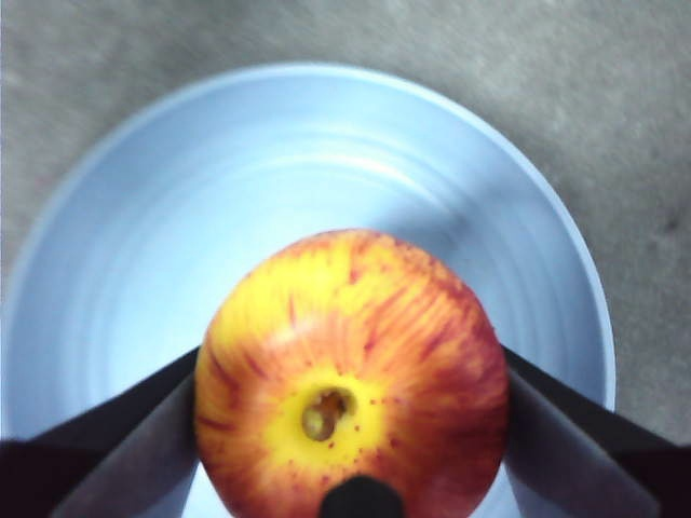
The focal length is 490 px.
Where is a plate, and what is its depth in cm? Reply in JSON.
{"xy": [257, 159], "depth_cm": 19.2}
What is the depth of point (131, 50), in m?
0.204
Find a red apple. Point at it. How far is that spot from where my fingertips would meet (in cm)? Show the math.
Where the fingertips would meet: at (353, 351), depth ≈ 13.4 cm
Red apple: at (351, 356), depth ≈ 8.7 cm
Forward = object depth − fingertip depth = 8.7 − 13.4 = -4.7 cm
Right of the fingertips ≈ 0.0 cm
Down from the fingertips ≈ -0.8 cm
Straight-line distance = √(forward² + right² + down²) = √((-4.7)² + 0.0² + (-0.8)²) = 4.8 cm
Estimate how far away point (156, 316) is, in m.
0.189
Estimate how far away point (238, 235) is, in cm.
19.0
